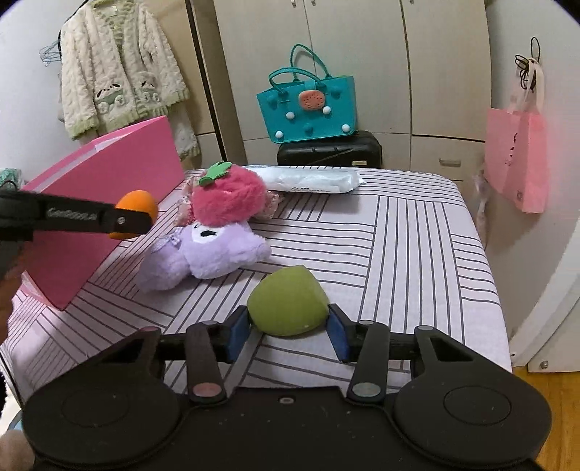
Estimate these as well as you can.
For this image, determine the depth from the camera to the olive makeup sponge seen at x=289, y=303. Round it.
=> From the viewpoint of this photo, the olive makeup sponge seen at x=289, y=303 is 5 inches away.
